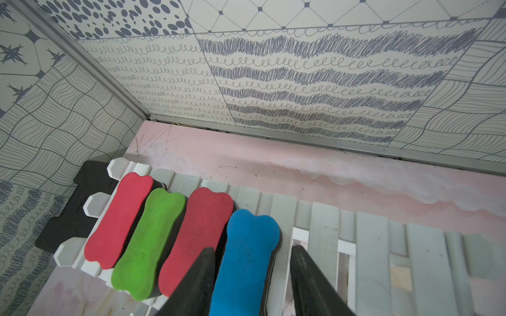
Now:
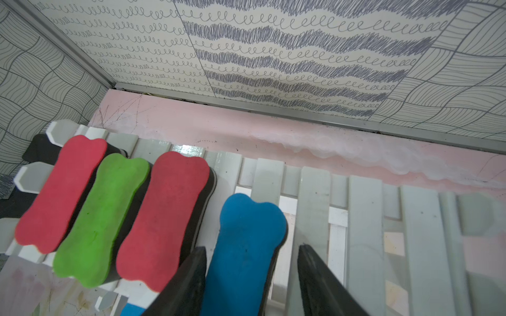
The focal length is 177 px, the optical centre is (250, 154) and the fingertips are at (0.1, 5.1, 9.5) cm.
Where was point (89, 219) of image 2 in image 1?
[138, 242]
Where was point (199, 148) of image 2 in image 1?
[223, 182]
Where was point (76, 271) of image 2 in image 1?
[128, 286]
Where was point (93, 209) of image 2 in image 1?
[142, 234]
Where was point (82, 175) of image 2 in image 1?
[134, 205]
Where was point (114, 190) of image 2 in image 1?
[158, 219]
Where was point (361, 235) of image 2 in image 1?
[368, 269]
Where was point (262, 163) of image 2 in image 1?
[278, 198]
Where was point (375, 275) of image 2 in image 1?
[382, 308]
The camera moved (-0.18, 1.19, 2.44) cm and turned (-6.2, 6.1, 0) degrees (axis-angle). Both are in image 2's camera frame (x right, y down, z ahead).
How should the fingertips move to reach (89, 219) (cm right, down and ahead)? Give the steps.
Same point in image 1: (138, 242)
Lens distortion: small
Without the rotation = (138, 242) rotated by (6.2, -6.1, 0) degrees = (116, 225)
Disparity in x = 116 - 89 = 27 px
Pixels from centre = 116 - 250 = -134 px
Depth = (focal length × move right - pixels from centre × move ahead) / disparity = (177 × (-0.18) - (-134) × 2.44) / 27 = (-31.86 - (-326.96)) / 27 = 295.1 / 27 = 10.9 cm
Right of the camera ≈ -9.9 cm
Down from the camera ≈ 3.7 cm
From the fingertips = (right, down, depth) - fingertips = (-9.9, 3.7, 10.9) - (0.1, 5.1, 9.5) = (-10.0, -1.4, 1.4) cm
Would closing now pinch that exact spot? no
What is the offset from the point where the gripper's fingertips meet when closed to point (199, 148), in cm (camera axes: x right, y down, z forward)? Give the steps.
Same point in image 1: (223, 182)
Lens distortion: small, but non-square pixels can throw off triangulation
Estimated depth ≈ 14.0 cm
Right of the camera = (x - centre x) × depth / focal length = (199 - 250) × 14.0 / 177 = -4.0 cm
Down from the camera = (y - centre y) × depth / focal length = (148 - 154) × 14.0 / 177 = -0.5 cm
From the fingertips = (right, down, depth) - fingertips = (-4.0, -0.5, 14.0) - (0.1, 5.1, 9.5) = (-4.1, -5.6, 4.5) cm
Would closing now pinch that exact spot? no
